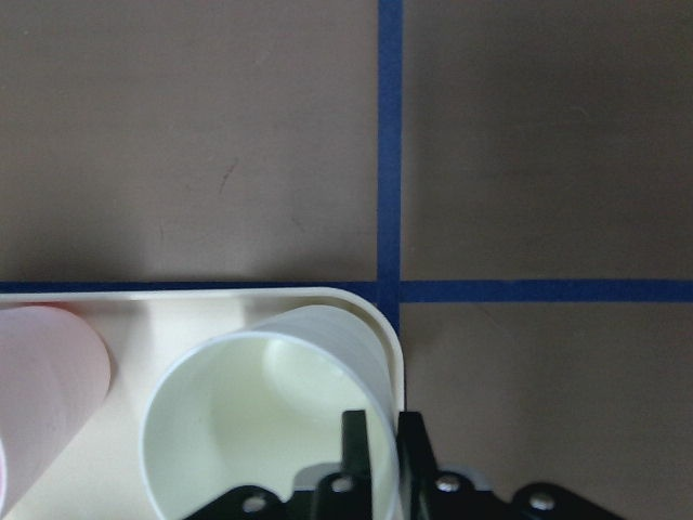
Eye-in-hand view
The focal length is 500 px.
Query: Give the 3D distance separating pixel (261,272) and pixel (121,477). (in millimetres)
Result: 121 mm.
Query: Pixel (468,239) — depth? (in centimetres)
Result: 21.6 cm.
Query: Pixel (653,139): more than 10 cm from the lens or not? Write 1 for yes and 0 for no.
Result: 1
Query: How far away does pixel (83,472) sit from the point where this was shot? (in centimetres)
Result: 23.8 cm.
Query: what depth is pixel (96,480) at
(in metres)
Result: 0.239 m.
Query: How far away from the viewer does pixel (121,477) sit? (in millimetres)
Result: 238 mm.
